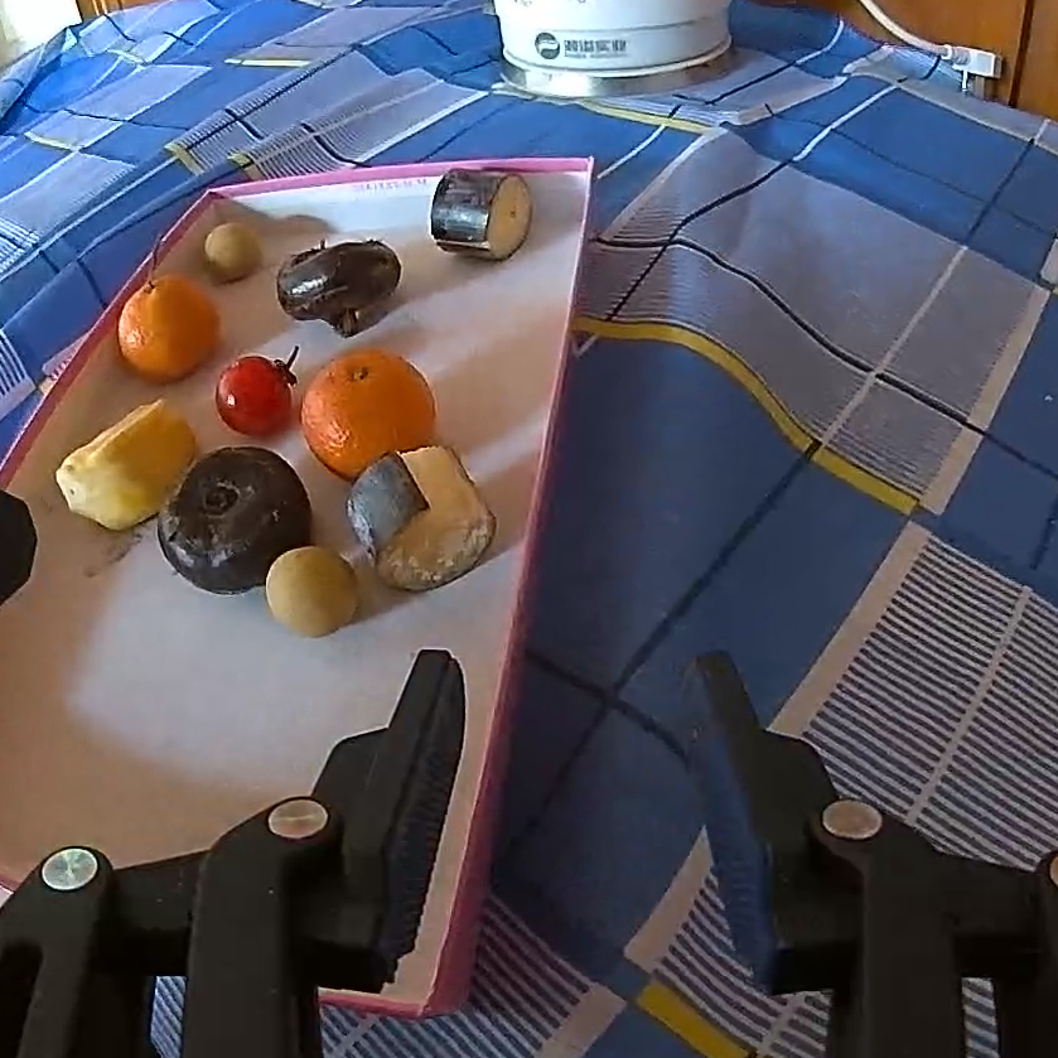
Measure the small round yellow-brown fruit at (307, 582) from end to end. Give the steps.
Physical size ~ 2.3 cm
Opposite edges: (291, 550), (331, 631)
Apparent size = sqrt((331 - 291)**2 + (631 - 550)**2) = 90 px
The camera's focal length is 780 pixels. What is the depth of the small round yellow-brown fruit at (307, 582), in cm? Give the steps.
Distance from the camera = focal length * physical size / apparent size = 780 * 2.3 / 90 = 19.9 cm
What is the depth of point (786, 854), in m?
0.072
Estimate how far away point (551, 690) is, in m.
0.176
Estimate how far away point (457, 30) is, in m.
0.508
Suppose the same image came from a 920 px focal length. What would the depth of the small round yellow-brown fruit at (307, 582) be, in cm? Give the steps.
Distance from the camera = focal length * physical size / apparent size = 920 * 2.3 / 90 = 23.5 cm
